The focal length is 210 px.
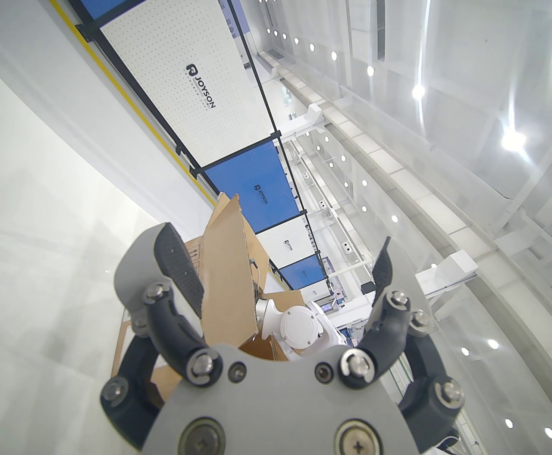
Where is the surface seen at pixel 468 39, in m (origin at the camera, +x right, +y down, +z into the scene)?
(3.655, -3.690, 3.478)

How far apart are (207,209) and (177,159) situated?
64.7 centimetres

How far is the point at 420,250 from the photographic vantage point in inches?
233.00

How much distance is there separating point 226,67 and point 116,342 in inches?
89.53

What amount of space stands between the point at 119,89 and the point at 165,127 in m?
0.468

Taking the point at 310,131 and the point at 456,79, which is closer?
the point at 456,79

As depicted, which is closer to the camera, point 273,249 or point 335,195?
point 273,249

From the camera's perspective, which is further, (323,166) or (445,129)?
(323,166)

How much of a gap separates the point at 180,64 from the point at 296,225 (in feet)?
8.295

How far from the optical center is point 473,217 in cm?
502.6

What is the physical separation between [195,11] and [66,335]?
2.296 meters

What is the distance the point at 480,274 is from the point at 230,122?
647.7 centimetres

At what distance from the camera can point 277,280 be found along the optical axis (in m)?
4.303

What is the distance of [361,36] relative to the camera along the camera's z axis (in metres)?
5.391

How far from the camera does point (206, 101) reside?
6.528 feet

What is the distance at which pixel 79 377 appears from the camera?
0.247m

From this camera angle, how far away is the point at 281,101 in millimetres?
8332

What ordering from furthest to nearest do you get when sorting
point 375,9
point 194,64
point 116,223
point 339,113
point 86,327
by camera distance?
point 339,113 > point 375,9 > point 194,64 > point 116,223 > point 86,327

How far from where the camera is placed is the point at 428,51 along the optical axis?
4.276m

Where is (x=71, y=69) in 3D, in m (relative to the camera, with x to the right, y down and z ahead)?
(-1.382, -1.041, 1.204)

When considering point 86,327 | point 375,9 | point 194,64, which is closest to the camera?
point 86,327

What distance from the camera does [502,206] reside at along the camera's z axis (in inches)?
171.24

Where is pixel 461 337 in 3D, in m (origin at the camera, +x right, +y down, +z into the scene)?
(5.084, 3.114, 5.475)
